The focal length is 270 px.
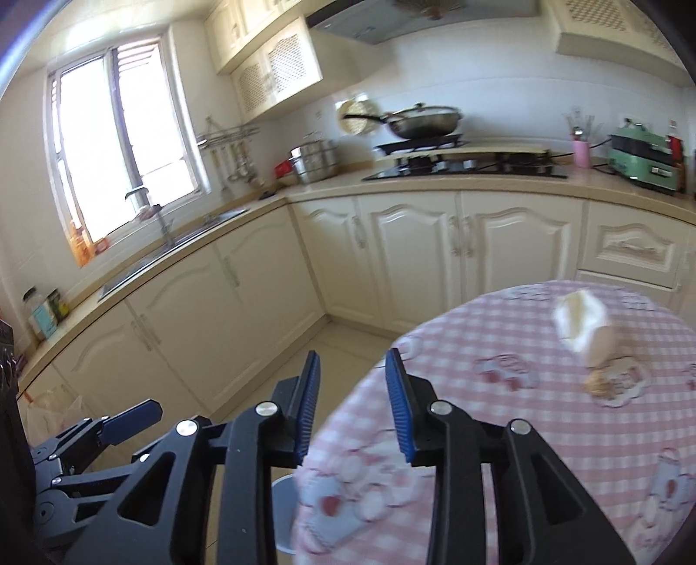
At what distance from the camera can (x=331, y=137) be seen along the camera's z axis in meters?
1.50

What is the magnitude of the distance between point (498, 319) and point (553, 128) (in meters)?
1.13

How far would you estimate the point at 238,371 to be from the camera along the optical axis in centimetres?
114.6

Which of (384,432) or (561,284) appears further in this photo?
(561,284)

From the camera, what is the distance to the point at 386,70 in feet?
3.48

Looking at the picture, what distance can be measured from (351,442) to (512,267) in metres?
0.77

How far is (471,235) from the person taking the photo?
0.78 m

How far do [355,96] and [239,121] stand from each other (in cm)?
79.4

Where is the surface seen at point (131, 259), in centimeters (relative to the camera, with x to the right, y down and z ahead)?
(-120.3, -17.2, 110.2)

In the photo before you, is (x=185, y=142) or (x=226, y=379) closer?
(x=226, y=379)

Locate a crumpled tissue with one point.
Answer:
(581, 324)

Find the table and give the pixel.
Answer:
(565, 427)

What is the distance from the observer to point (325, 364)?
130.4 cm

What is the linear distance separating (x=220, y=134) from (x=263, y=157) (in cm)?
36.8

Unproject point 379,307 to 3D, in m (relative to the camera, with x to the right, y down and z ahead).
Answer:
(0.136, 0.076, 1.255)

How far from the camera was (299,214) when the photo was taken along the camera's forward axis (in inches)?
48.29

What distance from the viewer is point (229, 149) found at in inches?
56.33

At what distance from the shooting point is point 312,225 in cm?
122.2

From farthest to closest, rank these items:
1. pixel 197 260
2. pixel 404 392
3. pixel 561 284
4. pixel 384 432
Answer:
pixel 197 260, pixel 561 284, pixel 384 432, pixel 404 392
